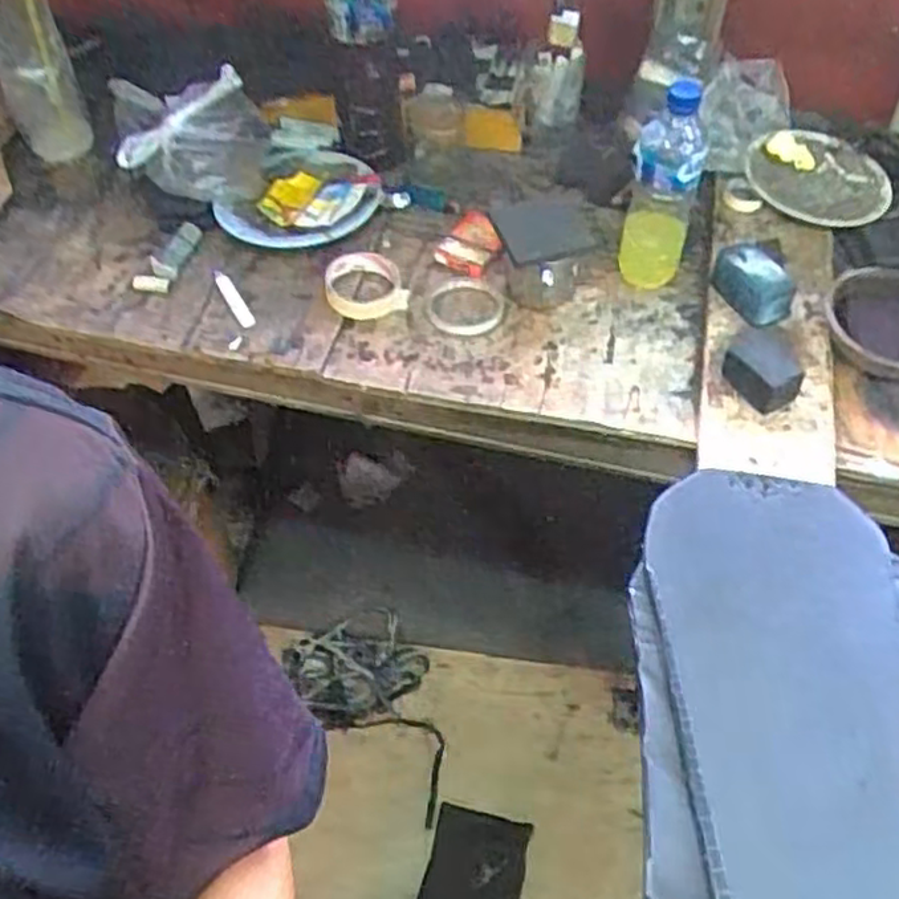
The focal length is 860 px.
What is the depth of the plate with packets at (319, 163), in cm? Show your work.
Opposite edges: (212, 204), (381, 203)
Actual span ≈ 20.0 cm
Apparent span = √((381 − 212)² + (204 − 203)²) = 169 px
Depth = focal length × actual span ÷ apparent span = 860 × 20.0 ÷ 169 = 101.8 cm
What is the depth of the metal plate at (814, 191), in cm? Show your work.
Opposite edges: (745, 154), (892, 203)
Actual span ≈ 18.8 cm
Apparent span = √((892 − 745)² + (203 − 154)²) = 155 px
Depth = focal length × actual span ÷ apparent span = 860 × 18.8 ÷ 155 = 104.3 cm
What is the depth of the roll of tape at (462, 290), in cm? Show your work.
Opposite edges: (425, 308), (506, 308)
Actual span ≈ 8.8 cm
Apparent span = 506 − 425 = 81 px
Depth = focal length × actual span ÷ apparent span = 860 × 8.8 ÷ 81 = 93.4 cm
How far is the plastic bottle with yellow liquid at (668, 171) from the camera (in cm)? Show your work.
Opposite edges: (684, 77), (642, 289)
Actual span ≈ 22.5 cm
Apparent span = √((684 − 642)² + (289 − 77)²) = 216 px
Depth = focal length × actual span ÷ apparent span = 860 × 22.5 ÷ 216 = 89.6 cm
